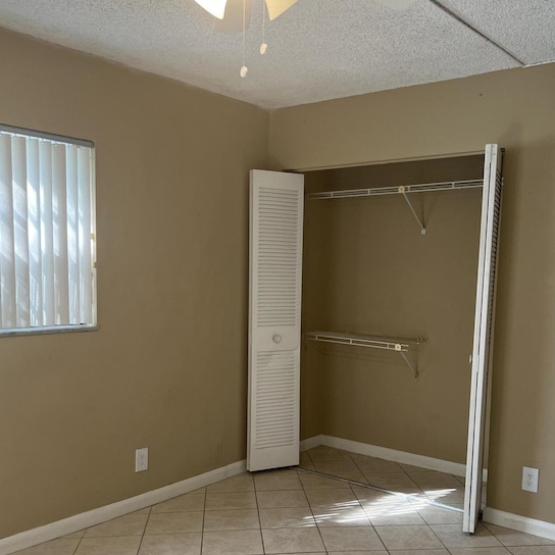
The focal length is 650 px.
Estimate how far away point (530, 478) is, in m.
3.354
